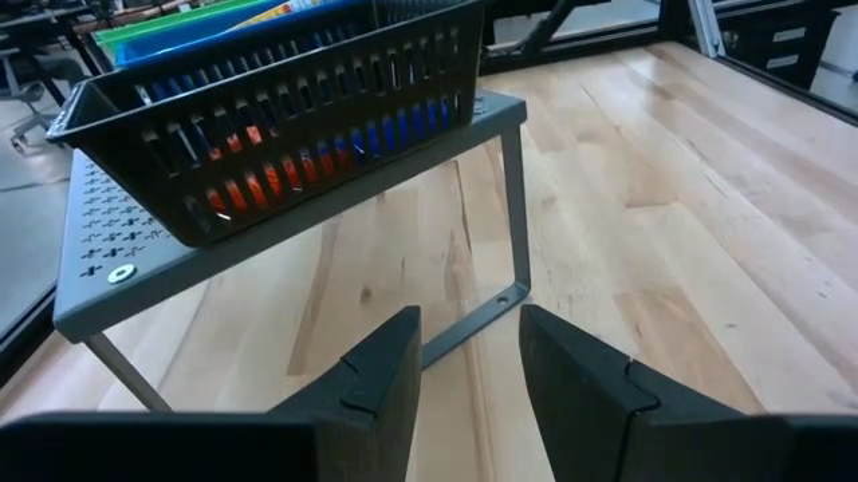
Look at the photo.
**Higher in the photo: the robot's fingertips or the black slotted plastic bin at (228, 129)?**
The black slotted plastic bin at (228, 129) is higher in the photo.

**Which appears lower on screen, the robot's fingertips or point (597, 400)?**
In the 2D image, point (597, 400) appears lower than the robot's fingertips.

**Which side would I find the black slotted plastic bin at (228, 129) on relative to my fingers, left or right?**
The black slotted plastic bin at (228, 129)? left.

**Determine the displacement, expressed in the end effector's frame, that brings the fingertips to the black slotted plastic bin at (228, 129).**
It's 77 millimeters to the left, 43 millimeters up and 48 millimeters forward in the gripper's frame.

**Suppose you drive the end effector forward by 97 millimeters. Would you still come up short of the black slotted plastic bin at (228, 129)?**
no

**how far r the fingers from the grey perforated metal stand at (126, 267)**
Estimated at 132 millimeters.

